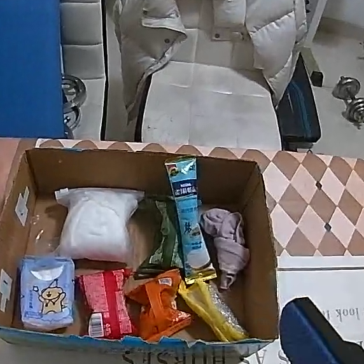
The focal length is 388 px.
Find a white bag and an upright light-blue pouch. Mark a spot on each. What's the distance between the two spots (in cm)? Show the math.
White bag: at (96, 223), depth ≈ 50.6 cm
Upright light-blue pouch: at (188, 220), depth ≈ 49.4 cm
Offset in the image plane ≈ 12.0 cm
Depth offset = 50.6 − 49.4 = 1.2 cm
Total distance = √(offset in the image plane² + depth offset²) = √(12.0² + 1.2²) = 12.1 cm
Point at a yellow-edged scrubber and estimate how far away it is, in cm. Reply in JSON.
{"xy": [211, 309], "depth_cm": 44.6}
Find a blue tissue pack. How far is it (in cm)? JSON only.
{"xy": [45, 292], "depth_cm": 47.5}
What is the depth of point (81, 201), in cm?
52.3
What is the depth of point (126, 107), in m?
1.392
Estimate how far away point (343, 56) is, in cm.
195.3
